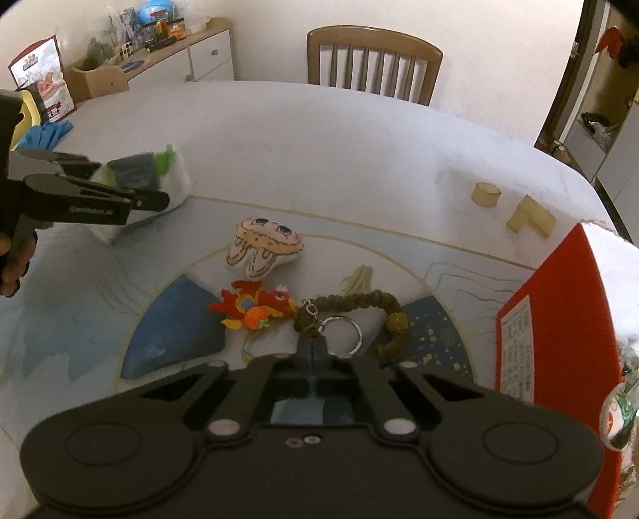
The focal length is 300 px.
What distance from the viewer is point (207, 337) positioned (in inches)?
7.54

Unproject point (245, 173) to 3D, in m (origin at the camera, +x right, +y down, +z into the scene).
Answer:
(-0.070, -0.103, 0.289)

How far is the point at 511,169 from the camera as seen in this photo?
1.050 ft

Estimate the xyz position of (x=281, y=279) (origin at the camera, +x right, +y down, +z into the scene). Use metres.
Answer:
(-0.024, 0.004, 0.220)

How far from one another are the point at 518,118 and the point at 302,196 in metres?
1.17

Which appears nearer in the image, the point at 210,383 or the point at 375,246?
the point at 210,383

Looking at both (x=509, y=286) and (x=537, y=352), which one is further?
(x=509, y=286)

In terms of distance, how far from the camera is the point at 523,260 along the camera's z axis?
9.27 inches

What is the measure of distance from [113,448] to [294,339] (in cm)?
15.4

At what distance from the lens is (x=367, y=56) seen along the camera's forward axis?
2.718 ft

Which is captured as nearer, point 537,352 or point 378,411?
point 378,411

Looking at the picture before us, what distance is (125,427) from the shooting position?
4.9 cm

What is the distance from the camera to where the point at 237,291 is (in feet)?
0.69

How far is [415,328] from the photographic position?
0.20 m

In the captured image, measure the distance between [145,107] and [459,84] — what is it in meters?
1.04

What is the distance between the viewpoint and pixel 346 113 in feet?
1.21

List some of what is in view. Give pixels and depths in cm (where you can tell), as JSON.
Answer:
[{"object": "table", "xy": [320, 132], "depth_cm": 33.5}, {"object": "metal ring", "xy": [339, 329]}, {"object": "bag", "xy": [139, 171], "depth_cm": 22.7}, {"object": "red box", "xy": [554, 311], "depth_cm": 12.6}, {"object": "cartoon face plush", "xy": [264, 246], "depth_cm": 19.9}]

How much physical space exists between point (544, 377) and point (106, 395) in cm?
28.1
